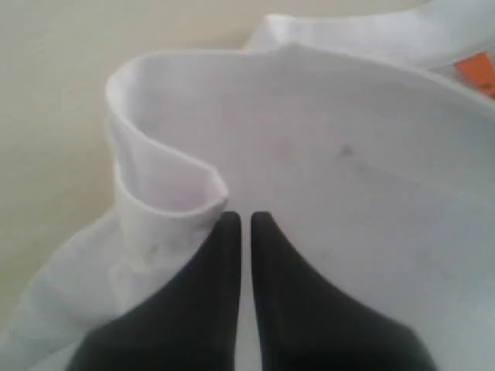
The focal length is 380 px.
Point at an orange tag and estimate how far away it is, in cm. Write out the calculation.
Pixel: (476, 69)
Opposite edges: (470, 57), (487, 94)
Size in pixels = sqrt((487 - 470)^2 + (94 - 57)^2) = 41 px
Real size ≈ 1.6 cm
Distance from the camera = focal length * real size / size in pixels = 380 * 1.6 / 41 = 14.8 cm
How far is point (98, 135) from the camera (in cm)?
15.7
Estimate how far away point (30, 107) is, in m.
0.16
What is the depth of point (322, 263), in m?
0.16
